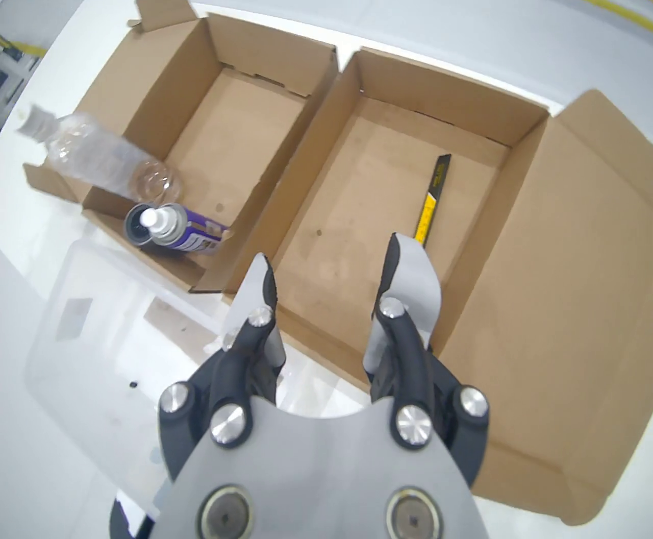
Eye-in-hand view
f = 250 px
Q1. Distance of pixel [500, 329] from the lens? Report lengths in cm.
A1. 21.0 centimetres

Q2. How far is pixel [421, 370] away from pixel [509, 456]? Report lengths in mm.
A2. 246 millimetres

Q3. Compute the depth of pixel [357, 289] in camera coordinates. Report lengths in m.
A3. 0.292 metres

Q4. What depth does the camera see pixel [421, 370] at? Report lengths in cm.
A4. 6.8 centimetres

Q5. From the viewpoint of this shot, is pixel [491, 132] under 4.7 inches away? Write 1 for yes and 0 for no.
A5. 0

